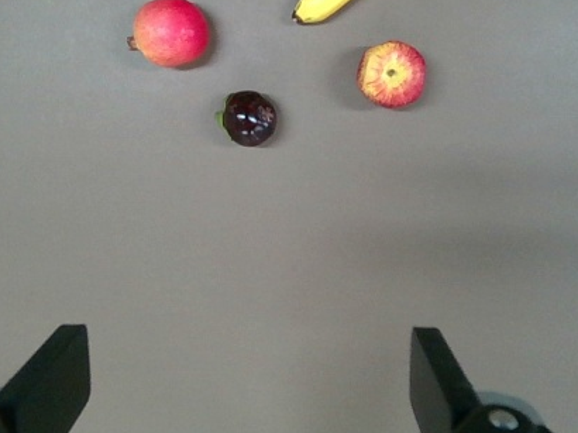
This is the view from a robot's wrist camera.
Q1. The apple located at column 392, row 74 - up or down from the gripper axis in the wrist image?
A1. Up

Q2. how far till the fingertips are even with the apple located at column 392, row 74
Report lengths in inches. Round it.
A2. Approximately 16 inches

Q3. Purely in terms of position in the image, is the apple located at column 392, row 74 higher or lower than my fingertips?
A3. Higher

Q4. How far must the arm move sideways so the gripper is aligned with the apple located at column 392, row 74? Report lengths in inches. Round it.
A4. 5 inches right

